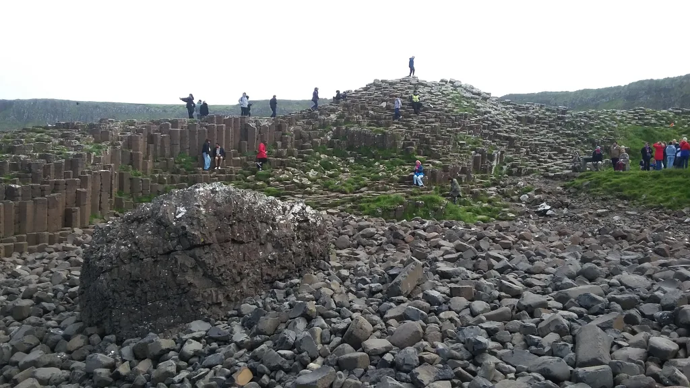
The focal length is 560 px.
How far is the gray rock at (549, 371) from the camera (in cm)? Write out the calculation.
Edge pixels: (530, 364), (569, 378)
Physical size ≈ 36.7 cm
Apparent size = √((569 − 530)² + (378 − 364)²) = 41 px
Distance from the camera = focal length × physical size ÷ apparent size = 560 × 36.7 ÷ 41 = 501.3 cm
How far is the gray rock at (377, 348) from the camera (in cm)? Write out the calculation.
Edge pixels: (361, 346), (393, 346)
Physical size ≈ 31.3 cm
Apparent size = 393 − 361 = 32 px
Distance from the camera = focal length × physical size ÷ apparent size = 560 × 31.3 ÷ 32 = 547.8 cm
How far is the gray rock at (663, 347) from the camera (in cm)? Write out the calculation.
Edge pixels: (647, 349), (679, 349)
Physical size ≈ 29.1 cm
Apparent size = 679 − 647 = 32 px
Distance from the camera = focal length × physical size ÷ apparent size = 560 × 29.1 ÷ 32 = 509.2 cm
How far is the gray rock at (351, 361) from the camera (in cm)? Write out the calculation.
Edge pixels: (337, 363), (369, 359)
Physical size ≈ 31.8 cm
Apparent size = √((369 − 337)² + (363 − 359)²) = 32 px
Distance from the camera = focal length × physical size ÷ apparent size = 560 × 31.8 ÷ 32 = 556.5 cm
